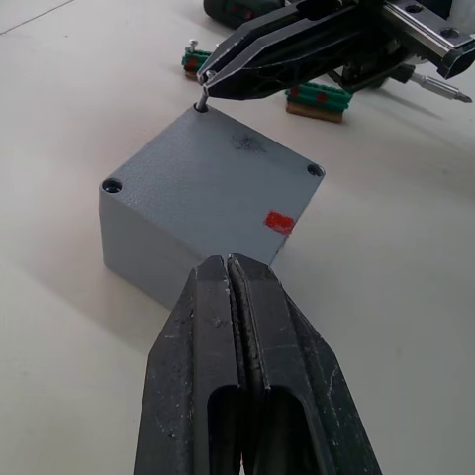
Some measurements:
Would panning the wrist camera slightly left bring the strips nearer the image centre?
no
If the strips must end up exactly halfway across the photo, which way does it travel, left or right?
left
